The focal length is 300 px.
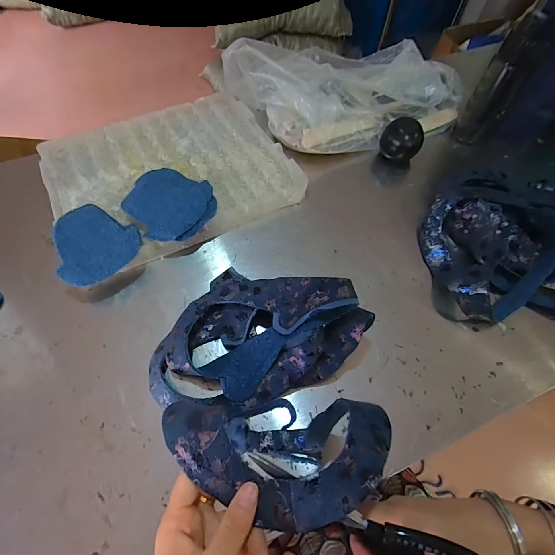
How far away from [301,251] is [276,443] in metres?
0.306

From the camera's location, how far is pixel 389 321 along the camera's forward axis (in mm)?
453

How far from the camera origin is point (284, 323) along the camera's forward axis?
0.390 meters

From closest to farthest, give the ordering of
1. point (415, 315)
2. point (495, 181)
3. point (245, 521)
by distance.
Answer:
1. point (245, 521)
2. point (415, 315)
3. point (495, 181)

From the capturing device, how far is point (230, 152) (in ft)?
2.100

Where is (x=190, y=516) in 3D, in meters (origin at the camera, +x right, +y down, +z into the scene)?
(-0.061, 0.167, 0.198)

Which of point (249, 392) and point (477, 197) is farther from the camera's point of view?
point (477, 197)

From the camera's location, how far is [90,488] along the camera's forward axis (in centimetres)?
33.5

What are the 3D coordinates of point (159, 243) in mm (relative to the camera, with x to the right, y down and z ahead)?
(-197, -56, 493)

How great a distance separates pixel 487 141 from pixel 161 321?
2.546 ft

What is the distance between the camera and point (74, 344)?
429mm

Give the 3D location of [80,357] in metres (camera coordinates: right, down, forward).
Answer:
(-0.284, 0.117, 0.416)

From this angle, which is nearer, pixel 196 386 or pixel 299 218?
pixel 196 386

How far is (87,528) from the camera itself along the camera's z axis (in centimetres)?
31.5

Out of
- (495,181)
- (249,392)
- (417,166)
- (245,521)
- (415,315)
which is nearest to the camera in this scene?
(245,521)

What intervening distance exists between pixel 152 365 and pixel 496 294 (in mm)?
541

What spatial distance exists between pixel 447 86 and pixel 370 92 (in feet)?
0.575

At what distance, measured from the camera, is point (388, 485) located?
43.7 centimetres

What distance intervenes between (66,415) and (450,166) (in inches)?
35.28

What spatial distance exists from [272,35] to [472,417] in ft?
8.811

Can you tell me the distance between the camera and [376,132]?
67.0 cm

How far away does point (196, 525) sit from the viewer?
19.7cm

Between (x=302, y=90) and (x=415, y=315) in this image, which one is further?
(x=302, y=90)
